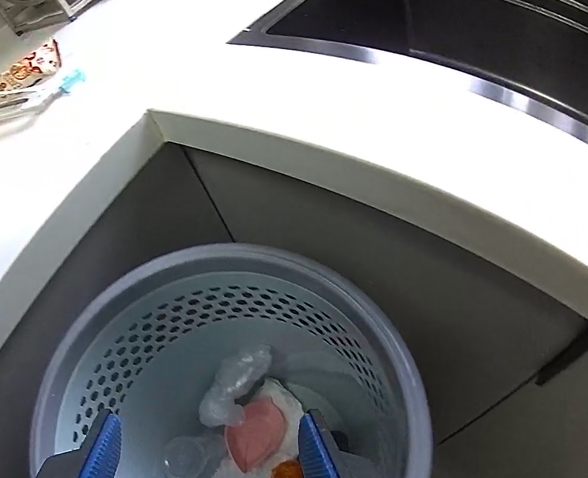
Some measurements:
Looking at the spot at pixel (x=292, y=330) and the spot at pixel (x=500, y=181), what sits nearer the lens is the spot at pixel (x=500, y=181).
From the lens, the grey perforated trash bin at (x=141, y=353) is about 31.7 centimeters away.
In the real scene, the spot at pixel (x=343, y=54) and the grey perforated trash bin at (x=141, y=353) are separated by 29.1 centimeters, point to point.
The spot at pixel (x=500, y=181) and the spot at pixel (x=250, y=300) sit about 20.3 centimeters from each other.
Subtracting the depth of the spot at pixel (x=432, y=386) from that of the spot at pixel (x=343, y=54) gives -18.0 centimeters.
